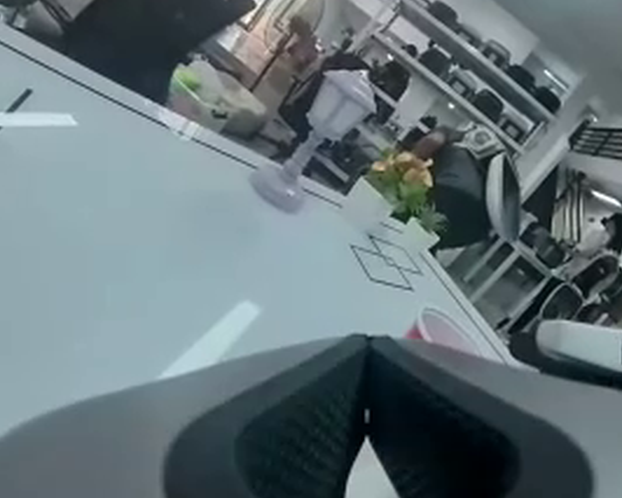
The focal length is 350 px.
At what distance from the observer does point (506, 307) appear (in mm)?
3839

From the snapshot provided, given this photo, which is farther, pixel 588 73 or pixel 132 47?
pixel 588 73

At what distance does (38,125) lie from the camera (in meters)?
0.253

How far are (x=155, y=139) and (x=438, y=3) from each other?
3.466 meters

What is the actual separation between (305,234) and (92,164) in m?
0.240

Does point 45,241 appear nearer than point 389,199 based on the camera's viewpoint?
Yes

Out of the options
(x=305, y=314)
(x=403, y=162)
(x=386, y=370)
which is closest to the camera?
(x=386, y=370)

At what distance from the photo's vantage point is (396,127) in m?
3.262

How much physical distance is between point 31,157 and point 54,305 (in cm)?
12.7

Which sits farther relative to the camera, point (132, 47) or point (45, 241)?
point (132, 47)

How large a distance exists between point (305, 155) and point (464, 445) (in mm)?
395

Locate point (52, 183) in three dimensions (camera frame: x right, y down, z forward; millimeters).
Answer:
(-187, -39, 230)

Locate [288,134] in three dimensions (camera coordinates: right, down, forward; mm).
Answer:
(-206, -978, 2953)

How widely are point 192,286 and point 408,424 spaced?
200 millimetres

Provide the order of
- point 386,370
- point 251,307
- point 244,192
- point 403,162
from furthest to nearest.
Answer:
point 403,162
point 244,192
point 251,307
point 386,370

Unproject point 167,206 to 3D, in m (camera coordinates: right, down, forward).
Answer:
(-0.125, -0.033, 0.302)

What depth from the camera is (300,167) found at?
44.0cm

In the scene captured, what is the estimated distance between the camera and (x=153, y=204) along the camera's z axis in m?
0.291

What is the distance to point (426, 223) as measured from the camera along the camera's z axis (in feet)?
2.040

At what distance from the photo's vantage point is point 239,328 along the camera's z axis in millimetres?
258

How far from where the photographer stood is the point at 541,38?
9.346 feet

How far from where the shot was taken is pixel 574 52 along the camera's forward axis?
272.5 centimetres

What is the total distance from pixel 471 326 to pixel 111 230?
0.502 m
